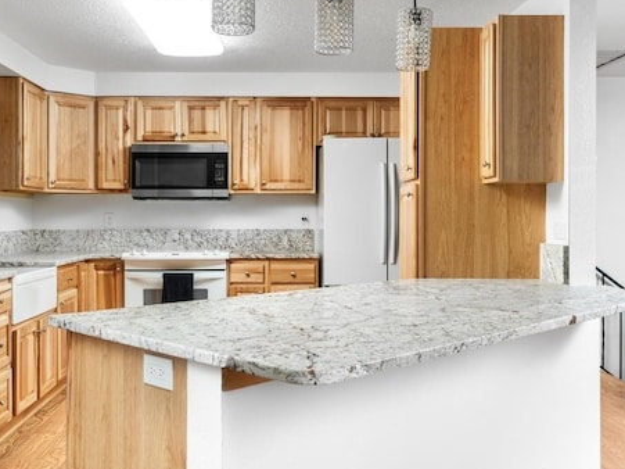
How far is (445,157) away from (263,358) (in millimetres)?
2179

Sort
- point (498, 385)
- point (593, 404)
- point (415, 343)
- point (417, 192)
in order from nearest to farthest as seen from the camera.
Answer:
point (415, 343) < point (498, 385) < point (593, 404) < point (417, 192)

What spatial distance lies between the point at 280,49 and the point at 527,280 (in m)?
2.37

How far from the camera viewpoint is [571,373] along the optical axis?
257cm

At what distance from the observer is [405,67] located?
2429mm

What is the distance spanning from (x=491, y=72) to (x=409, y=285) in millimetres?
1120

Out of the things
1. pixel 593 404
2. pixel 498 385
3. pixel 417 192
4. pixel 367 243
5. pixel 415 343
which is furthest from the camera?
pixel 367 243

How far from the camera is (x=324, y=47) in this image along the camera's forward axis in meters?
2.18

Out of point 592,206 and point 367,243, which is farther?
point 367,243

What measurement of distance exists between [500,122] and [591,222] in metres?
0.63

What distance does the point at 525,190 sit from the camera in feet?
10.7

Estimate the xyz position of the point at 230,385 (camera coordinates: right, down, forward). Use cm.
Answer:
(-17, 32, 136)

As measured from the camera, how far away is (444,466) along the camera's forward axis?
195 cm

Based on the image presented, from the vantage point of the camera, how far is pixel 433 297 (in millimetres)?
2315

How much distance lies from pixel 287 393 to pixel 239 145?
3.83 m

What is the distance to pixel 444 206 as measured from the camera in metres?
3.20

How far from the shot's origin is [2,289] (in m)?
3.21

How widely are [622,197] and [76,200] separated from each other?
4.62 meters

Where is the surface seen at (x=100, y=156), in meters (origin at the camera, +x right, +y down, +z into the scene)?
(-1.70, -0.63, 5.02)

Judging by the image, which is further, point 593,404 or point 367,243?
point 367,243

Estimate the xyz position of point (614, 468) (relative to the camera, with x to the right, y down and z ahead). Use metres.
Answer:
(1.44, 1.12, 3.23)

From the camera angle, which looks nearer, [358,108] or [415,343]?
[415,343]

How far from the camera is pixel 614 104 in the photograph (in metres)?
5.62
